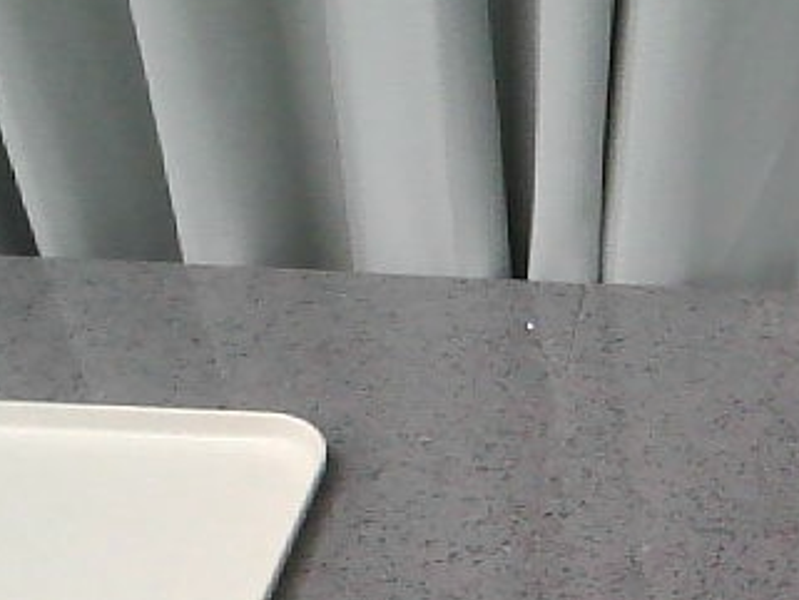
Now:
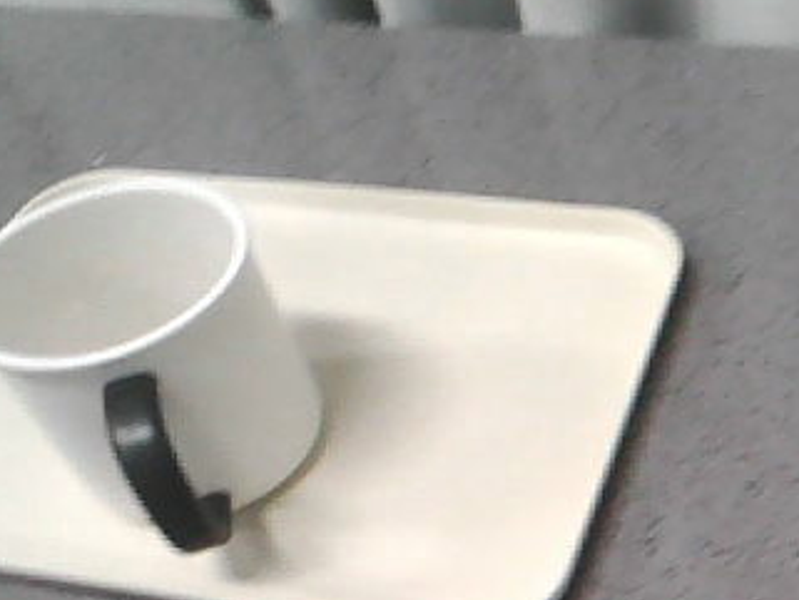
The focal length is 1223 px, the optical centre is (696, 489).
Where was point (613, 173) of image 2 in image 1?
[266, 382]
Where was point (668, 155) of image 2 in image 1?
[318, 366]
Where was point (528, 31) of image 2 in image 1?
[187, 261]
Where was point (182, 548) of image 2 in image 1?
out of view
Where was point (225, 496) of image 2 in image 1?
out of view
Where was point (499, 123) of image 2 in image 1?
[155, 342]
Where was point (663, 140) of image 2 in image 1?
[314, 354]
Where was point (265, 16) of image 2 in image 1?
out of view
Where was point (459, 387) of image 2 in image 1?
[106, 574]
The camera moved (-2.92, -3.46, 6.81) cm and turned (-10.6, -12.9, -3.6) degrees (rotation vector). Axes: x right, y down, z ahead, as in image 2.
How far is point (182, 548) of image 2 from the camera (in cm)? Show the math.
Same point in image 1: out of view, so can't triangulate
Depth by eye ~ 38.3 cm
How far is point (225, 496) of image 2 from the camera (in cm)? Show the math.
Same point in image 1: out of view, so can't triangulate
Depth by eye ~ 40.9 cm
